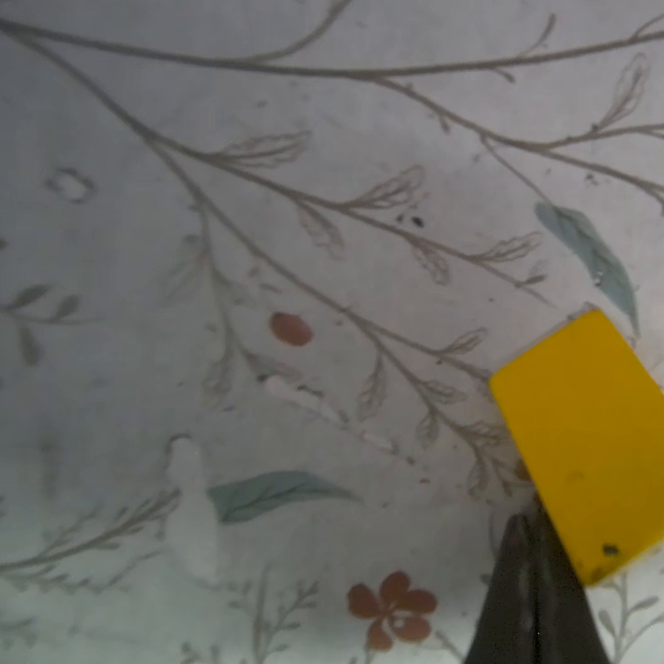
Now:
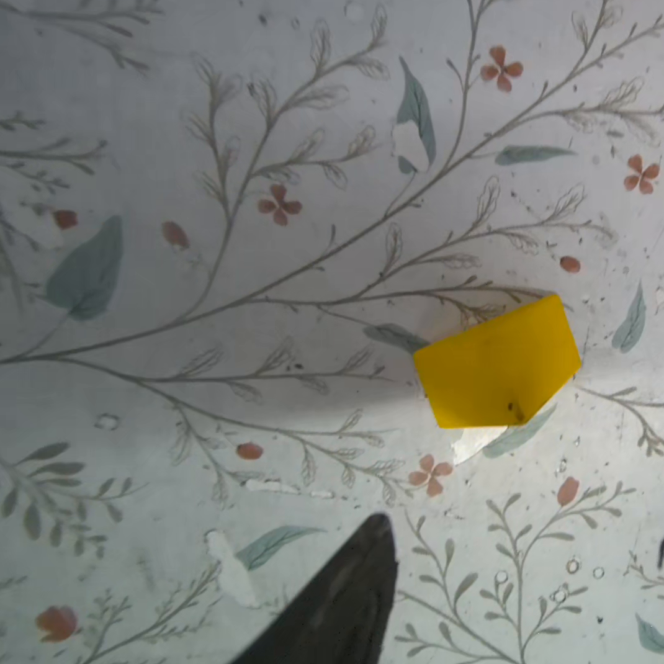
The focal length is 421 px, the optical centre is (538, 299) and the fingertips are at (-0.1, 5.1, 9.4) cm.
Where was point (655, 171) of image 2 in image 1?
out of view
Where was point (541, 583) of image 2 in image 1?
out of view
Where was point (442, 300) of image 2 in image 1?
out of view
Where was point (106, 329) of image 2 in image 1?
[125, 24]
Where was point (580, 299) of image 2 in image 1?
out of view
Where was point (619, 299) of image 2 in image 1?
out of view
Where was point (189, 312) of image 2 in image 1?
[276, 56]
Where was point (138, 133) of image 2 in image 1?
out of view
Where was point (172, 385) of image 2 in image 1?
[204, 168]
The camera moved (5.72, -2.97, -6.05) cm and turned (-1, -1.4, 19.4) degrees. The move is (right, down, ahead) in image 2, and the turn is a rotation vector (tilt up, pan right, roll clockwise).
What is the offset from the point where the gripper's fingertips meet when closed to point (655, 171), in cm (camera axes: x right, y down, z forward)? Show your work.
Match in image 1: out of view, so can't triangulate
Depth ≈ 16.2 cm
Right of the camera ≈ 4.5 cm
Down from the camera ≈ -4.6 cm
Offset = (right, down, depth) − fingertips = (4.5, -4.6, 16.2) − (-0.1, 5.1, 9.4) = (4.6, -9.7, 6.8) cm
Is that point where the fingertips would close? no
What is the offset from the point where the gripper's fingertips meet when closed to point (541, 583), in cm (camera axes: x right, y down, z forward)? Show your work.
Match in image 1: out of view, so can't triangulate
Depth ≈ 17.1 cm
Right of the camera ≈ 0.1 cm
Down from the camera ≈ 10.8 cm
Offset = (right, down, depth) − fingertips = (0.1, 10.8, 17.1) − (-0.1, 5.1, 9.4) = (0.2, 5.7, 7.7) cm
Is that point where the fingertips would close? no
